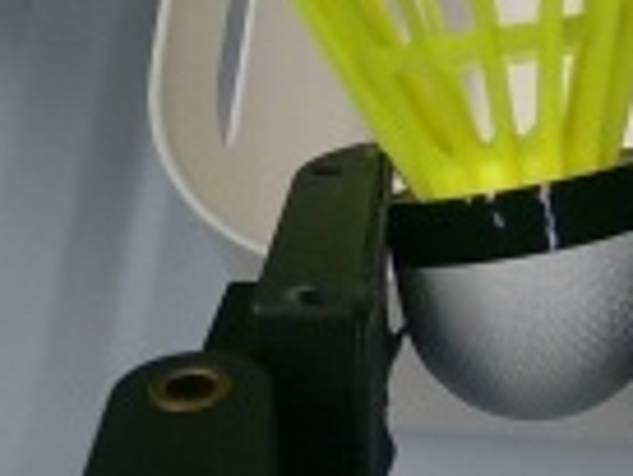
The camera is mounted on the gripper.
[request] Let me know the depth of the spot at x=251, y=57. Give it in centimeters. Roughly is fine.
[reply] Around 25 centimeters
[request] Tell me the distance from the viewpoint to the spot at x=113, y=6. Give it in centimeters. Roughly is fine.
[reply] Around 37 centimeters
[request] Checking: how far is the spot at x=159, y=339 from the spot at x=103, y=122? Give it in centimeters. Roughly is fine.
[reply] Around 8 centimeters
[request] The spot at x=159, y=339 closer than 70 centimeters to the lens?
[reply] Yes
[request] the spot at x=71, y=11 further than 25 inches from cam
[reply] No
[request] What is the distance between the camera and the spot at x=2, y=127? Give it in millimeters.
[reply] Around 351 millimeters
